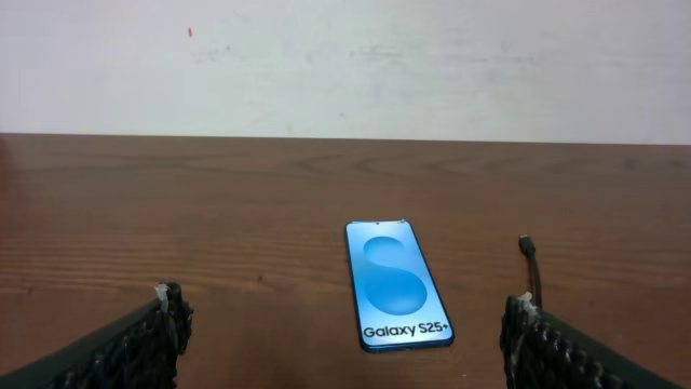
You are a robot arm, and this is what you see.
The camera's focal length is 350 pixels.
Query: How far is the phone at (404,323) from my fingertips?
Result: about 203 millimeters
